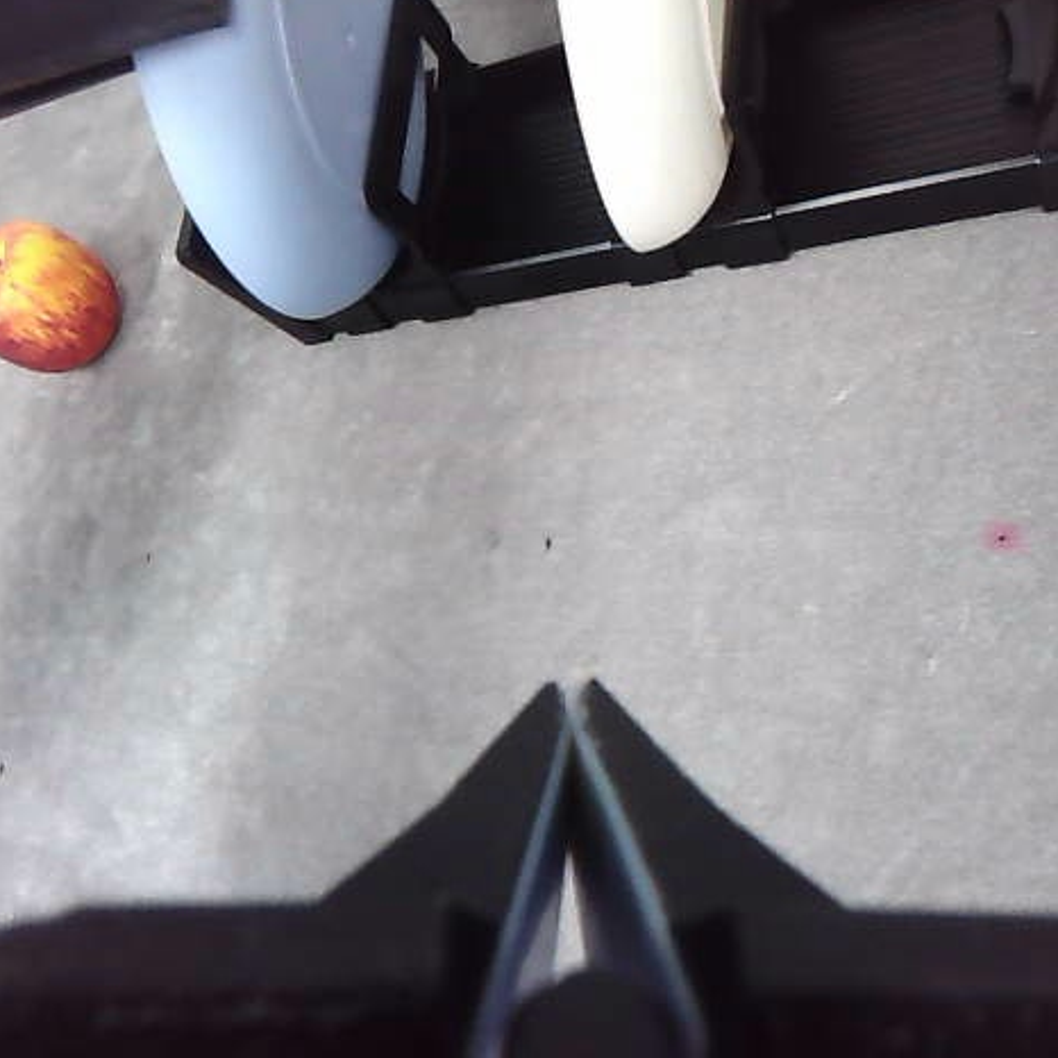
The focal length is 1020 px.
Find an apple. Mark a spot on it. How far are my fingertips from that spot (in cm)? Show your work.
Where the fingertips would meet: pixel (575, 707), depth ≈ 13.4 cm
Apple: pixel (37, 298), depth ≈ 50.6 cm
Ahead = object depth − fingertip depth = 50.6 − 13.4 = 37.2 cm
Right of the fingertips ≈ -26.5 cm
Down from the fingertips ≈ -13.0 cm
Total distance = √(ahead² + right² + down²) = √(37.2² + (-26.5)² + (-13.0)²) = 47.5 cm
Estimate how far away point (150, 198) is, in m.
0.59
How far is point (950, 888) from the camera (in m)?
0.30
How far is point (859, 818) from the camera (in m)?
0.32
